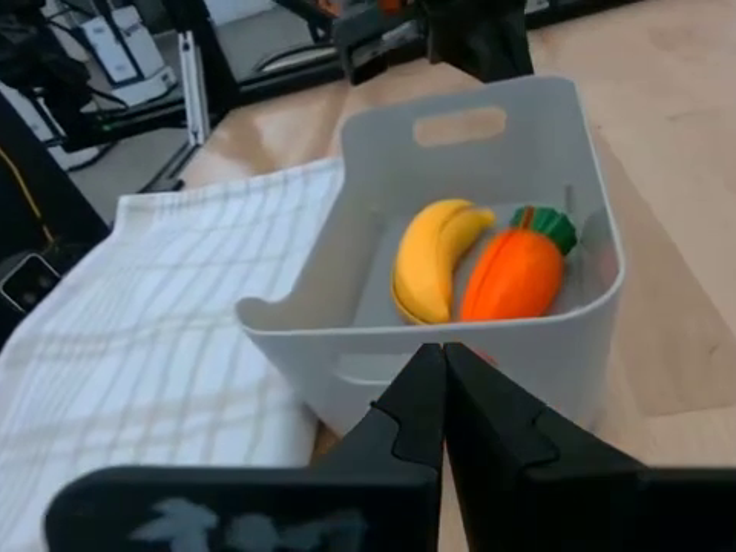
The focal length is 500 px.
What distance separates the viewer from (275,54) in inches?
30.90

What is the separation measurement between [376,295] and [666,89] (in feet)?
0.969

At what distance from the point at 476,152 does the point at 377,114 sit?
6.4cm

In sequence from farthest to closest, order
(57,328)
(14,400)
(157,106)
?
(157,106), (57,328), (14,400)

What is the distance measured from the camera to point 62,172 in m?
2.407

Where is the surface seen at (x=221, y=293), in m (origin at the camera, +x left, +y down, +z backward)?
(0.090, 0.011, -0.313)

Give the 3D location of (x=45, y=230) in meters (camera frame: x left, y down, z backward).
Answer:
(1.431, -0.200, -2.276)

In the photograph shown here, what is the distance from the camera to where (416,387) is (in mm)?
80

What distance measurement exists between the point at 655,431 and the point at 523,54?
229 mm

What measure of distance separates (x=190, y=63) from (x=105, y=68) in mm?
3503

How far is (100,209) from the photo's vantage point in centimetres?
289.4

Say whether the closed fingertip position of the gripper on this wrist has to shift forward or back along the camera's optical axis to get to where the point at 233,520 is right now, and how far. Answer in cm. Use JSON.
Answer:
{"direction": "back", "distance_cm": 7.3}

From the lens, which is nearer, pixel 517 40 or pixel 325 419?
pixel 325 419

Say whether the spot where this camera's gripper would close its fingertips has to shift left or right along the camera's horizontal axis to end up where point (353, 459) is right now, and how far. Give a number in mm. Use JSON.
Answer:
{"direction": "left", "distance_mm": 18}

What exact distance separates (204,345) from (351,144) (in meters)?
0.143

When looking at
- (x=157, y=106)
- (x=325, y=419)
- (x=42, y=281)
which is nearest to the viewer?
(x=325, y=419)

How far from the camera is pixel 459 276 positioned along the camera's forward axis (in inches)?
10.85

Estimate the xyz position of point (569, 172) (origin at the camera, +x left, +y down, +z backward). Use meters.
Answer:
(-0.114, -0.058, -0.276)

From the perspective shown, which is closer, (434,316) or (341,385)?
(341,385)

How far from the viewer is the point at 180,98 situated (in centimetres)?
72.8

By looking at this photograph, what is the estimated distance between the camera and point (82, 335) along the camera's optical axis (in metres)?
0.316

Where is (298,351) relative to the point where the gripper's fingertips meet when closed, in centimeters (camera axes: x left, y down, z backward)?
(3.9, 0.6, -6.4)

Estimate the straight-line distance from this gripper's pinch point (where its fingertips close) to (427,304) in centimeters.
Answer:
13.7

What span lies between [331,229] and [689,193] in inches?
8.19

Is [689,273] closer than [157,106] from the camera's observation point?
Yes

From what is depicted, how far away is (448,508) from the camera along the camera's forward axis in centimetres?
18.5

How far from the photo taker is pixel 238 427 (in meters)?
0.222
